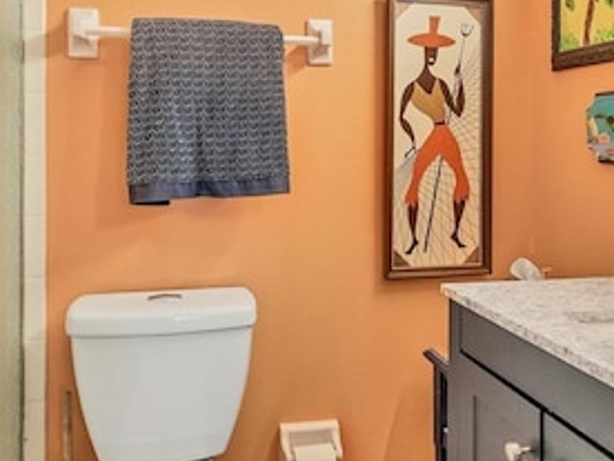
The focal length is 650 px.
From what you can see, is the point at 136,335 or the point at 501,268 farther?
the point at 501,268

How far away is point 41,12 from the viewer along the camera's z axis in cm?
157

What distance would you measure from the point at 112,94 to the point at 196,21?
0.97 ft

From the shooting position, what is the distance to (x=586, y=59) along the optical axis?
1615mm

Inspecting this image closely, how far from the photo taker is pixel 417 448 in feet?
6.40

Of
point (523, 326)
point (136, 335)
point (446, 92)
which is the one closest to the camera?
point (523, 326)

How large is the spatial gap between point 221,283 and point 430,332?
0.63m

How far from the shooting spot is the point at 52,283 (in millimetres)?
1673

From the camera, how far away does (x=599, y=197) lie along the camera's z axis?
1.64 metres

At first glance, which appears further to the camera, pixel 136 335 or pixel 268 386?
pixel 268 386

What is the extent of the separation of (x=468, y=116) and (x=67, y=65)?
1.10 metres

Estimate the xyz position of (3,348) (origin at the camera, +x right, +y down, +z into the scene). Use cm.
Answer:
(-67, 25, 148)

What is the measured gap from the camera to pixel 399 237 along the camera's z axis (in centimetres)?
183

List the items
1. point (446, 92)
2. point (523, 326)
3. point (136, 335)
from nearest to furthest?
point (523, 326)
point (136, 335)
point (446, 92)

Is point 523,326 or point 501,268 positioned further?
point 501,268

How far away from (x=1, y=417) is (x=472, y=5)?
5.21 feet

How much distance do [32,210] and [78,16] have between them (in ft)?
1.63

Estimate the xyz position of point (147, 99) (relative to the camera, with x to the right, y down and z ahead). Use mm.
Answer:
(-386, -325, 1555)

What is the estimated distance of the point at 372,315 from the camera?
187 cm

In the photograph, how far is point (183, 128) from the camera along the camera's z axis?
157cm

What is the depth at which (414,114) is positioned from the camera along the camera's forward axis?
179 cm

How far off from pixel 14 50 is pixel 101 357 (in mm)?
744

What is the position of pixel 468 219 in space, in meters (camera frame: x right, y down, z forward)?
(0.47, -0.04, 1.87)
